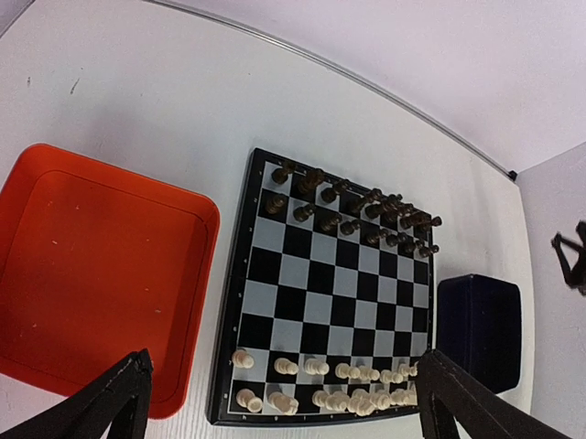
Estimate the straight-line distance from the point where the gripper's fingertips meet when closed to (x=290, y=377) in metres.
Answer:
0.208

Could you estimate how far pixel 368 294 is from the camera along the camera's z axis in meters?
0.339

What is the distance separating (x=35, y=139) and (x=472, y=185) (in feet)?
2.317

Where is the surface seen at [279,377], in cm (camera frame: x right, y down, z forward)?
(-0.4, 15.5, 26.8)

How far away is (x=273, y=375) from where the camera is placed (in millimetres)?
267

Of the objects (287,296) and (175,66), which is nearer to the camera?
(287,296)

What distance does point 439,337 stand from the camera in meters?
0.385

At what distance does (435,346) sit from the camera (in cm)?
38.4

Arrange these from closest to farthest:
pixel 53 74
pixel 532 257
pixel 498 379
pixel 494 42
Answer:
pixel 53 74, pixel 498 379, pixel 494 42, pixel 532 257

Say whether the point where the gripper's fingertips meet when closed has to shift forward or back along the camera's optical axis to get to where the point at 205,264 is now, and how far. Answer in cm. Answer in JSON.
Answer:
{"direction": "forward", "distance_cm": 15.3}

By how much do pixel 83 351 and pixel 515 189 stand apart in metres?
0.919

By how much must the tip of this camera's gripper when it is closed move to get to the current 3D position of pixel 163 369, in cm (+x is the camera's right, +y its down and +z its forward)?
(-10.6, 8.4, 14.6)

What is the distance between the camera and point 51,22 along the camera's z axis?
0.928 feet

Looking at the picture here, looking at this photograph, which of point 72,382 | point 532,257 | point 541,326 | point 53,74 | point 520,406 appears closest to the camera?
point 72,382

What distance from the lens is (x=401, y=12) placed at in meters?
0.383

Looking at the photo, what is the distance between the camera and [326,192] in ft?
1.144

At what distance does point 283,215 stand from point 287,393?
0.593 feet

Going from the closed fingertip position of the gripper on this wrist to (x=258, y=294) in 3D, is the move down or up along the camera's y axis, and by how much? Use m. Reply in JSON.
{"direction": "down", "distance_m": 0.023}

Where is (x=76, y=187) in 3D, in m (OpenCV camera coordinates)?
(-0.198, -0.025, 0.252)

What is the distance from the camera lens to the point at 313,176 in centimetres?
32.1

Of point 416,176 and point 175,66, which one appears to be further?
point 416,176

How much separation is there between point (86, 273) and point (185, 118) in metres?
0.195

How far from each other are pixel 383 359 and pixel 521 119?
1.947 feet

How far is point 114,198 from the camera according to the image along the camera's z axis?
26.7 centimetres

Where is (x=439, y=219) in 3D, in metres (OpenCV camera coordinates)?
(0.211, 0.008, 0.389)

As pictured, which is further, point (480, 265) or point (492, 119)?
point (492, 119)

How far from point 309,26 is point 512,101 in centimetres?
43.6
